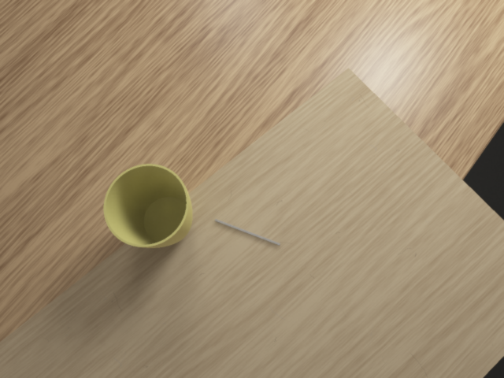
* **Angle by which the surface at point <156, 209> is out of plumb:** 90 degrees
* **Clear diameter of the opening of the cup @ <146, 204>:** 7.1 cm
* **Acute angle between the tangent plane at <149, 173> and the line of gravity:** 5 degrees
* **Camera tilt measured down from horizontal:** 76 degrees
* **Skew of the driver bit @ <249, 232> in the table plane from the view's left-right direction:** 21 degrees
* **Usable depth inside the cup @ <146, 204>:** 8.2 cm
